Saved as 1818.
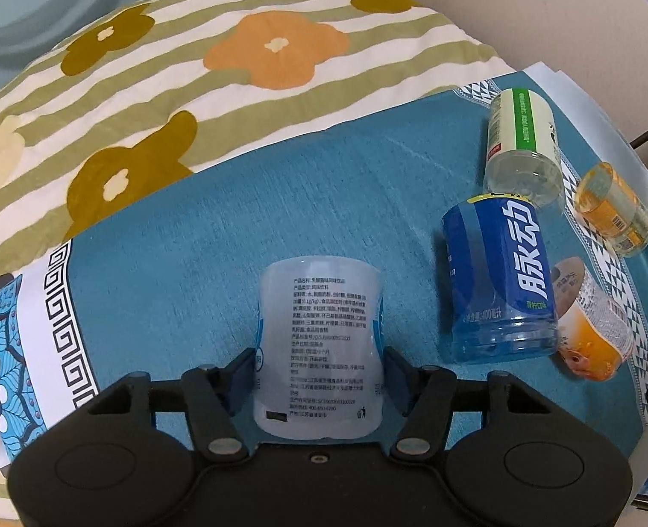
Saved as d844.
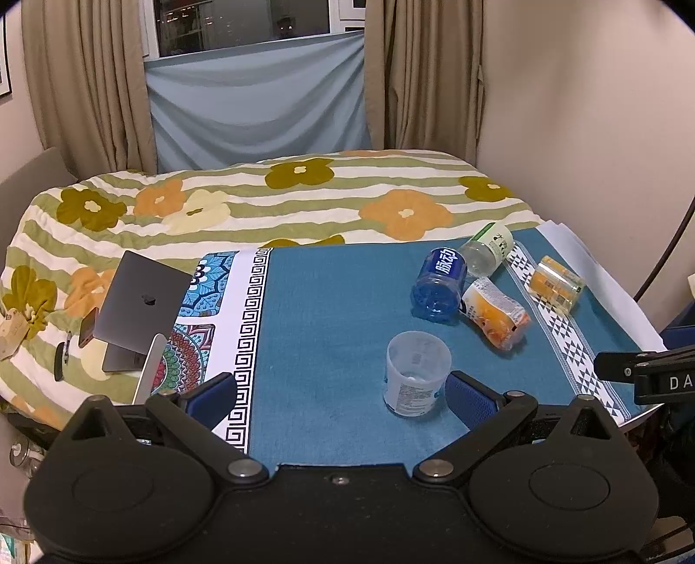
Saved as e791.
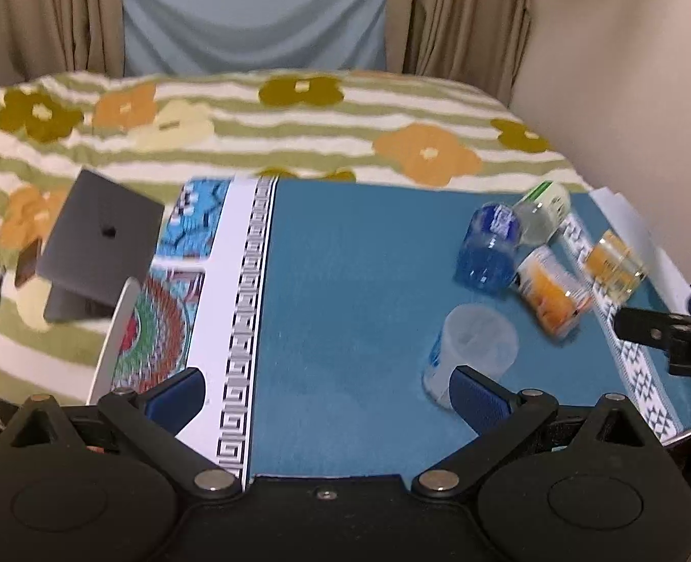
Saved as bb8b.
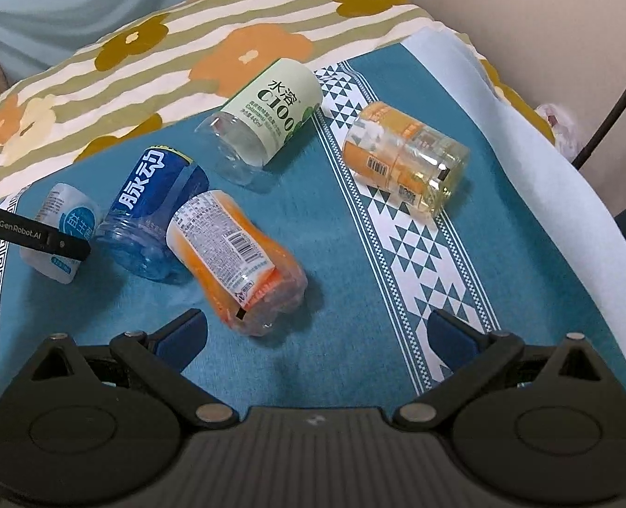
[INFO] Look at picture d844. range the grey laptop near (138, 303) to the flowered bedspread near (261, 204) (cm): 54
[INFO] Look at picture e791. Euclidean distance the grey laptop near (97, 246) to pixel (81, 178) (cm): 16
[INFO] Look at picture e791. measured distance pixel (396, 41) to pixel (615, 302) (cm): 135
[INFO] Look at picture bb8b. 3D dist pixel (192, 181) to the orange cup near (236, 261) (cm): 9
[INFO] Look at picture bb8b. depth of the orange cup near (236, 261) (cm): 19
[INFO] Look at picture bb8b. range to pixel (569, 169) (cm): 18
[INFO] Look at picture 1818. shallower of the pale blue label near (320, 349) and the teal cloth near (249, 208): pale blue label
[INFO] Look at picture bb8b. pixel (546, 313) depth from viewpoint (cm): 20
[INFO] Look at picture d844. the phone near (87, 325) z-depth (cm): 65
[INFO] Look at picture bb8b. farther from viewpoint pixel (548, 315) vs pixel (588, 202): pixel (548, 315)
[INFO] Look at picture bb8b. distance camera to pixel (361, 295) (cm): 23
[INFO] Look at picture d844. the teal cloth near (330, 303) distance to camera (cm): 44
